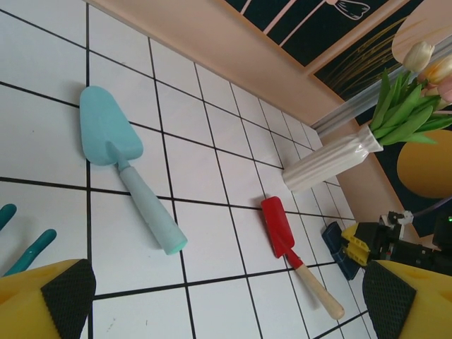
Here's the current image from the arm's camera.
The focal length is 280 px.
From the spot where the gripper fingertips meet, where is the wooden handle? I want three numbers in m, along the camera axes x right, y down, z forward.
=> [0.157, 0.164, 0.309]
Where in 3D space is the red toy shovel, relative to the camera? Use the camera axes x right, y down, z forward and give the answer in m.
=> [0.091, 0.108, 0.449]
